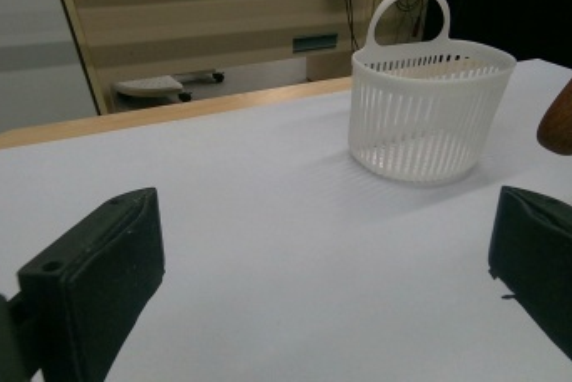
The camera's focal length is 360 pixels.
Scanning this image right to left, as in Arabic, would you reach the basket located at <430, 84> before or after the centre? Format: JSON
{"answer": "before"}
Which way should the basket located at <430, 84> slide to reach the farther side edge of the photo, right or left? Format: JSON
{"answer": "left"}
